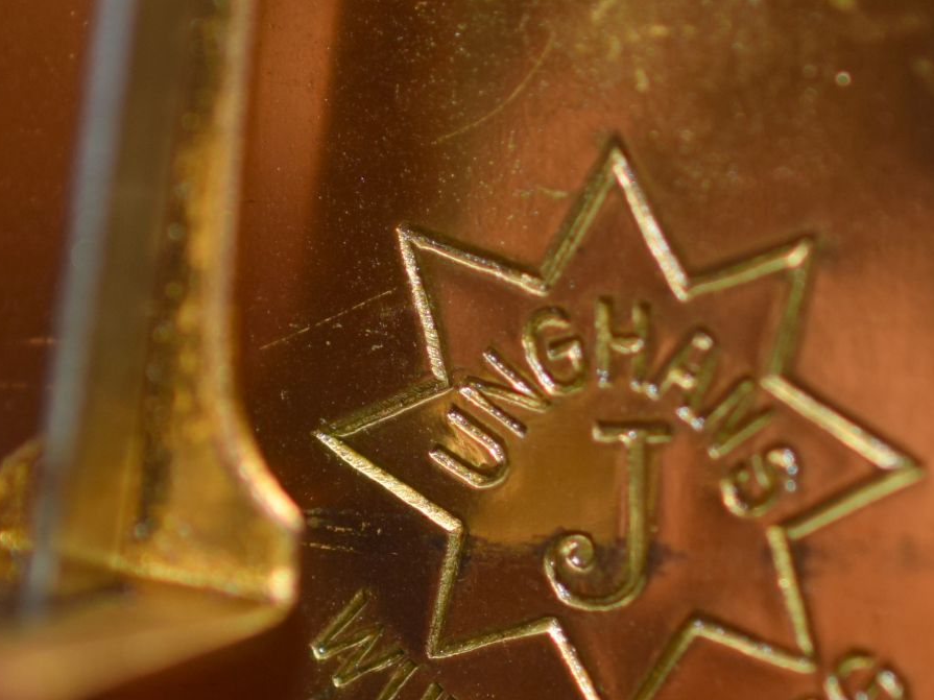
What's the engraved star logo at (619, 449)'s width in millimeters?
13 millimetres
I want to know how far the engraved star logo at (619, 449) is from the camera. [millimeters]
66 millimetres
